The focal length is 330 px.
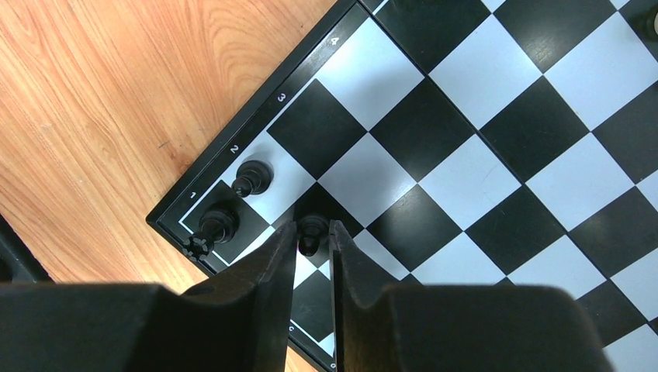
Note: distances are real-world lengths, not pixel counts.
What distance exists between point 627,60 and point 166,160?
0.674 ft

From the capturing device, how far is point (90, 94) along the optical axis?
16.5cm

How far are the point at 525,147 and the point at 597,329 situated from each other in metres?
0.100

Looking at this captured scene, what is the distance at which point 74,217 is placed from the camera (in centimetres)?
18.6

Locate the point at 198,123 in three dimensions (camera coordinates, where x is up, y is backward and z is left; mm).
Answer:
(30, -165, 63)

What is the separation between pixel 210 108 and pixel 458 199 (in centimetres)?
12.4

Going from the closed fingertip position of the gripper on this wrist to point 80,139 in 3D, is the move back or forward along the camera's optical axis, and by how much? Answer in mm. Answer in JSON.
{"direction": "forward", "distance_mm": 23}

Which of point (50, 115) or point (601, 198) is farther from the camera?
point (50, 115)

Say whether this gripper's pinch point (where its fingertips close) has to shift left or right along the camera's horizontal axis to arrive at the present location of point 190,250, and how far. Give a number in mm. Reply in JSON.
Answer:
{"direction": "left", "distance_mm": 51}

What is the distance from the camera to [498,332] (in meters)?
0.031

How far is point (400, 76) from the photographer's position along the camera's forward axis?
13.5 cm

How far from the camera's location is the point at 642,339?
0.159 meters

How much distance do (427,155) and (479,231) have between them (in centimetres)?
4.3

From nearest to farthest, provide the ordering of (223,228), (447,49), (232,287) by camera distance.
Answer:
(232,287) < (447,49) < (223,228)

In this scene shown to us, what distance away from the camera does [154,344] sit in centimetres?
3.6

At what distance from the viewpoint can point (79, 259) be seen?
0.194 metres

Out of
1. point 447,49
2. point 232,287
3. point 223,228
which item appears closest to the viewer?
point 232,287

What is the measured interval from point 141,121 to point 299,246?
10.2 centimetres

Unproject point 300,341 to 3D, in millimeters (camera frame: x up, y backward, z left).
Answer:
(-84, -177, 13)

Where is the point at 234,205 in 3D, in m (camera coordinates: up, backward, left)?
(-0.010, -0.158, 0.043)

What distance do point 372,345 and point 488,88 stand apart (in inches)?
4.76

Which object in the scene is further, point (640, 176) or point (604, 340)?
point (604, 340)

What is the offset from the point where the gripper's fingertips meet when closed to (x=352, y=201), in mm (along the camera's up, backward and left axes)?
(12, -3, -18)

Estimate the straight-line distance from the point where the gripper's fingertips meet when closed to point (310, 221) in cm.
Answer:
0.5

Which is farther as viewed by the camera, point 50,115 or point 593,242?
point 50,115

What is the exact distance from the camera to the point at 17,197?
0.185m

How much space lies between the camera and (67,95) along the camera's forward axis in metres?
0.166
